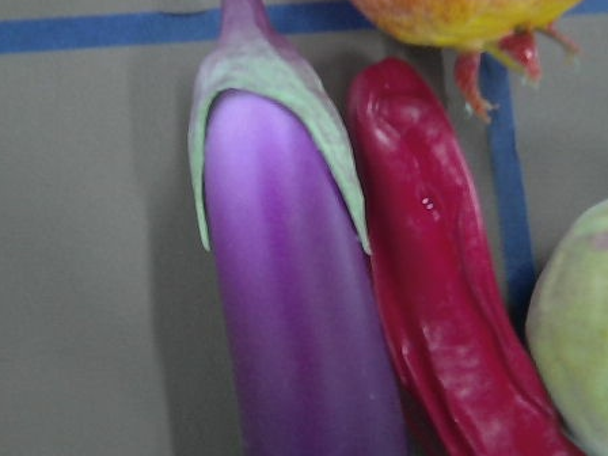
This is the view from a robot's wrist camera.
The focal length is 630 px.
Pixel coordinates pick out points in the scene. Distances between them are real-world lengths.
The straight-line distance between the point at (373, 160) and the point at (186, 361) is 80 mm.
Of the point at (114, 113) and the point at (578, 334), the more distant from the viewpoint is the point at (114, 113).
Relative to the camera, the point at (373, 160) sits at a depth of 171 mm.
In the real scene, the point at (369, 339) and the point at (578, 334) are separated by 55 mm, point to point.
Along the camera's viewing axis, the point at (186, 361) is 187 mm out.
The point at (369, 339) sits 148 mm from the camera.
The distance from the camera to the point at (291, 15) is 196 mm.
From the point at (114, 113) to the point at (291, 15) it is 63 mm.
